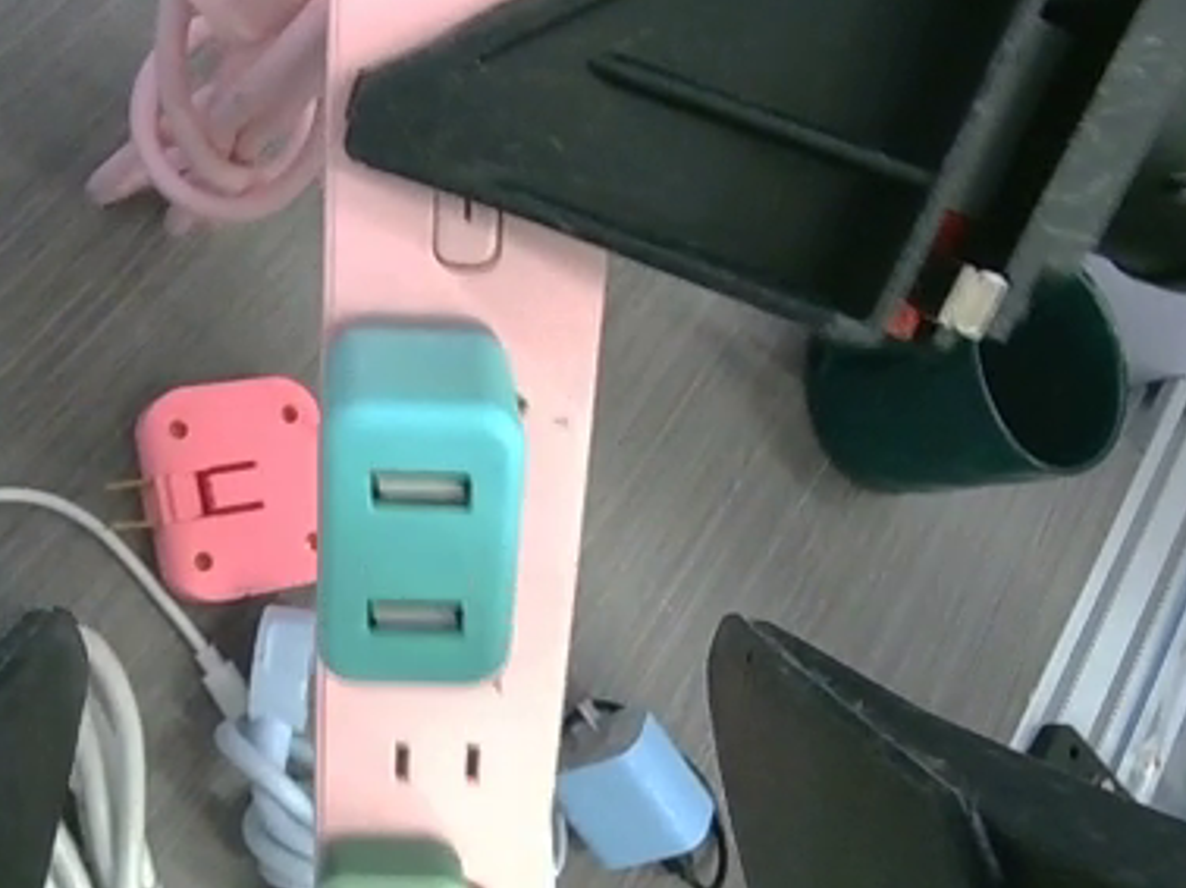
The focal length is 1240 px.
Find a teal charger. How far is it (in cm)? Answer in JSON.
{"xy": [422, 412], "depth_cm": 15.8}
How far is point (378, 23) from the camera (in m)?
0.173
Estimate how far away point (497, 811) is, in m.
0.217
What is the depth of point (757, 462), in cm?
48.9
